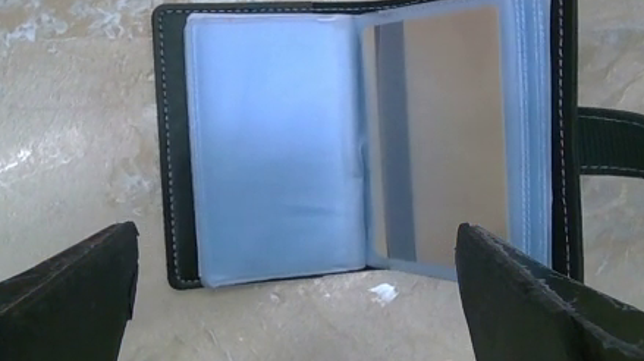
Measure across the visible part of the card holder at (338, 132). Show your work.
Actual span ≈ 13.8 cm
Edges: (158, 133), (572, 122)
Span in pixels = √((572 − 158)² + (133 − 122)²) = 414 px
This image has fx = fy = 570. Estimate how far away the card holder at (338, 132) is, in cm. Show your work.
Distance = focal length × actual span / span in pixels = 570 × 13.8 / 414 = 19.0 cm
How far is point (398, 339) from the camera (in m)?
0.228
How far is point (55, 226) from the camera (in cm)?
20.6
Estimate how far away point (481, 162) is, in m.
0.183
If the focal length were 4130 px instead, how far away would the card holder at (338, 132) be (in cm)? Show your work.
Distance = focal length × actual span / span in pixels = 4130 × 13.8 / 414 = 137.7 cm
